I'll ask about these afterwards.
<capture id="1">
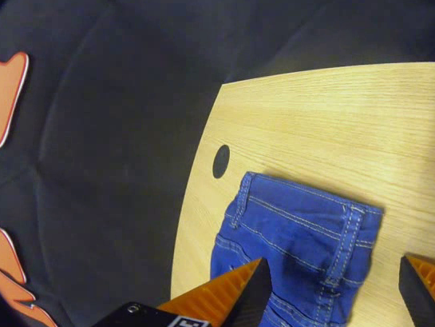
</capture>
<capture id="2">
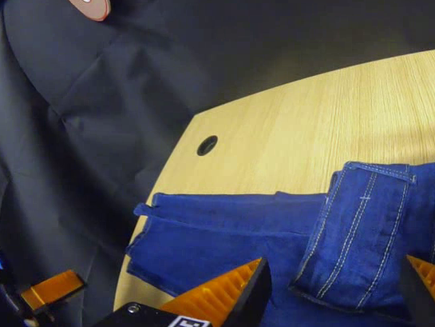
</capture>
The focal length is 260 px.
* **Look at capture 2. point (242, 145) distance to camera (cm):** 47
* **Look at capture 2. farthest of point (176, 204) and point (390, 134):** point (176, 204)
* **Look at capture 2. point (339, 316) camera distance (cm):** 15
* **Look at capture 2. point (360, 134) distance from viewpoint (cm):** 29
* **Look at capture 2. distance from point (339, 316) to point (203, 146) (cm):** 48
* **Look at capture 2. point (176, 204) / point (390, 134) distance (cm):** 37
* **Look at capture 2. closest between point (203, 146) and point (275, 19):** point (275, 19)
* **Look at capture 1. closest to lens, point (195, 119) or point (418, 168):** point (418, 168)
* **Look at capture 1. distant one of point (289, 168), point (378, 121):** point (289, 168)
